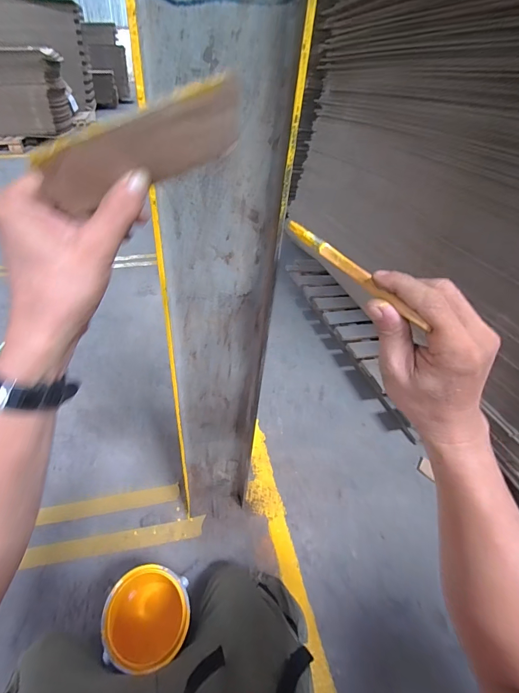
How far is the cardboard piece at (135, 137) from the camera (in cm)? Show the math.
Edge pixels: (40, 193), (239, 103)
True size ≈ 13.8 cm
Size in pixels = √((239 − 40)² + (193 − 103)²) = 218 px
Focal length ≈ 340 px
Depth = focal length × true size ÷ size in pixels = 340 × 13.8 ÷ 218 = 21.5 cm
